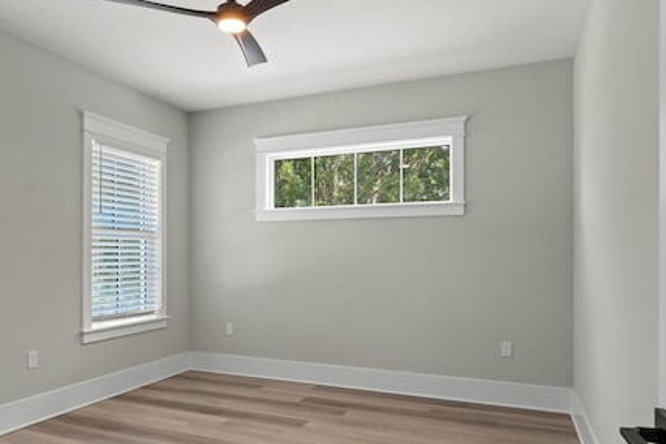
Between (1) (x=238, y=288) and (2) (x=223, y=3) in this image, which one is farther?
(1) (x=238, y=288)

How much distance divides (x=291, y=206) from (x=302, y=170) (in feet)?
1.19

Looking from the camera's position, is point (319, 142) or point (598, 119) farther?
point (319, 142)

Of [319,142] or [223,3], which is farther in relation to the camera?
[319,142]

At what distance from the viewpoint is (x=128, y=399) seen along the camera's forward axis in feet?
12.9

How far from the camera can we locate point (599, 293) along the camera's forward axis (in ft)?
9.09

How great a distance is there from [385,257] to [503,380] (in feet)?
4.52

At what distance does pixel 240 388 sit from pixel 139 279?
138cm

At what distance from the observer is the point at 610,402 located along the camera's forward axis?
96.2 inches

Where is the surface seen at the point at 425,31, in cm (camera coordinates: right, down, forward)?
(62, -128, 355)

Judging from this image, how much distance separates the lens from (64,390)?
11.7 feet

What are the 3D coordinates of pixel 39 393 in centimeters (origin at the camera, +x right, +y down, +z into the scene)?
(-213, 124, 336)

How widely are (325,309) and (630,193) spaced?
116 inches

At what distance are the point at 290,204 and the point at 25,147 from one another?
2332mm

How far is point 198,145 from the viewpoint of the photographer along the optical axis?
5.20 m

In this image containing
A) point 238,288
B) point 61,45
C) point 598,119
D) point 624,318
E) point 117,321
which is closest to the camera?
point 624,318

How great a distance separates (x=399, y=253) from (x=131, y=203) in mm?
2450

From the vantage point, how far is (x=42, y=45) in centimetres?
351

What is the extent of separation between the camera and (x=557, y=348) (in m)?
3.95

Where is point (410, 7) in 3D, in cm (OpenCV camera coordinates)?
(46, -131, 320)

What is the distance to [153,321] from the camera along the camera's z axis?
451cm

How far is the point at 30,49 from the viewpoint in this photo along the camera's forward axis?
3459mm

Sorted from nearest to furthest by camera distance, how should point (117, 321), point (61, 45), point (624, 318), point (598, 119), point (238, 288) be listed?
point (624, 318) → point (598, 119) → point (61, 45) → point (117, 321) → point (238, 288)
